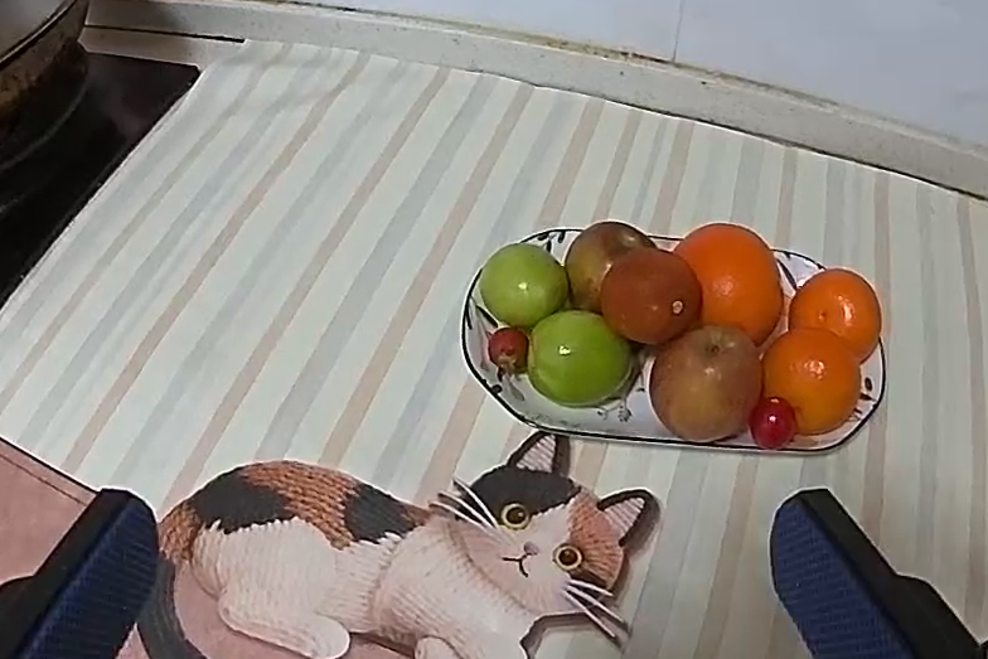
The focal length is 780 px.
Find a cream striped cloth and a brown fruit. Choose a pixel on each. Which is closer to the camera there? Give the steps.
Cream striped cloth: at (262, 284), depth: about 54.7 cm
Brown fruit: at (703, 374), depth: about 39.5 cm
Compare the depths: 39.5 < 54.7
Answer: brown fruit
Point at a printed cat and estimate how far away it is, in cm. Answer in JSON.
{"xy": [304, 557], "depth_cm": 41.5}
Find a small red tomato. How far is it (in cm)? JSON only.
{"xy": [773, 420], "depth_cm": 40.4}
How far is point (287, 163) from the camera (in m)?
0.63
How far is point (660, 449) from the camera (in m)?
0.45
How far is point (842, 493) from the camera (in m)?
0.42
